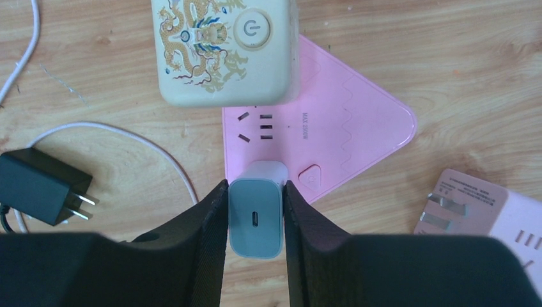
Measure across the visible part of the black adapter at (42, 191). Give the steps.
True size ≈ 4.2 cm
Opposite edges: (33, 217), (55, 158)
Size in the image = √((55 - 33)² + (217 - 158)²) = 63 px
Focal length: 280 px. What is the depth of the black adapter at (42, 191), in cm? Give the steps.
Distance = focal length · true size / size in the image = 280 · 4.2 / 63 = 18.7 cm
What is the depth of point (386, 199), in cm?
21.5
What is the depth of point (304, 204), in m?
0.110
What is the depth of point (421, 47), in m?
0.196
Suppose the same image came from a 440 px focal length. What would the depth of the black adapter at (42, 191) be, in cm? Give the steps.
Distance = focal length · true size / size in the image = 440 · 4.2 / 63 = 29.3 cm
